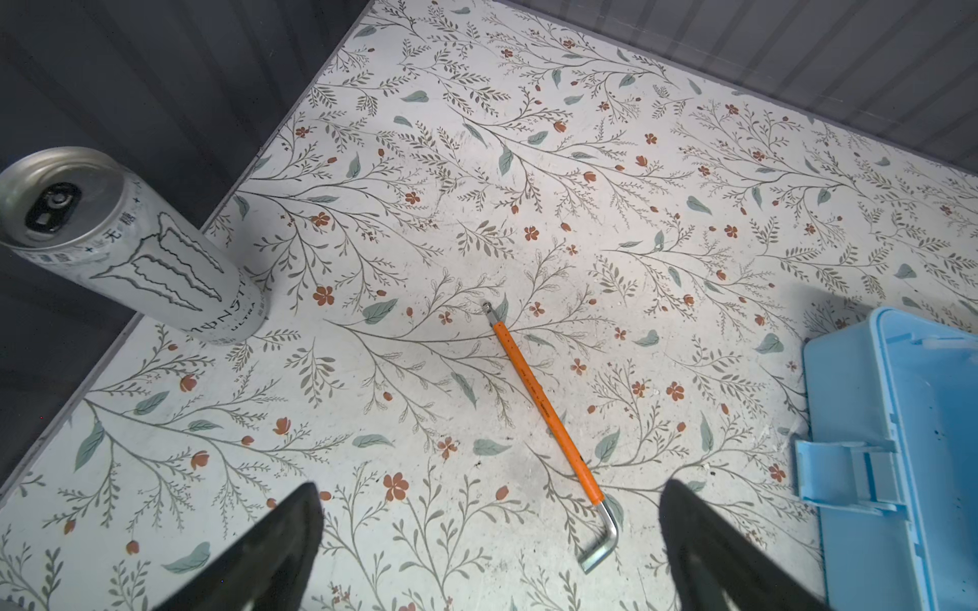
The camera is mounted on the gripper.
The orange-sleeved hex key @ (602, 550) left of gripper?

No.

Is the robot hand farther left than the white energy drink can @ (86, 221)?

No.

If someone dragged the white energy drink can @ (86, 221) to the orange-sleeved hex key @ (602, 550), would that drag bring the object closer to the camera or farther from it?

farther

